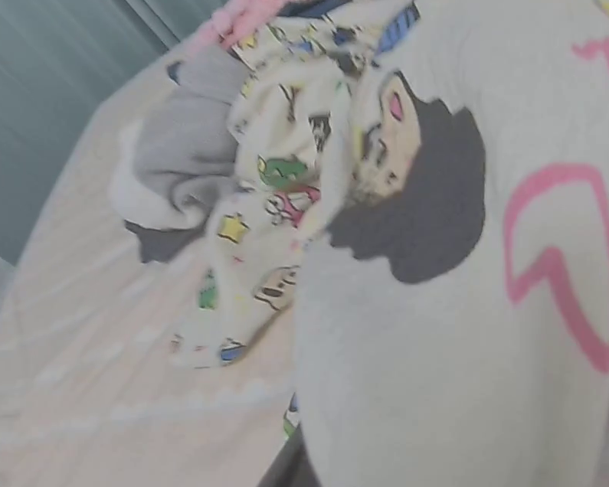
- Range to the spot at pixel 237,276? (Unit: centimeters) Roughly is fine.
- 28 cm
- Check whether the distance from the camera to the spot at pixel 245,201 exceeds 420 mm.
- no
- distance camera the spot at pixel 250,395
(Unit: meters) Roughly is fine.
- 0.26 m
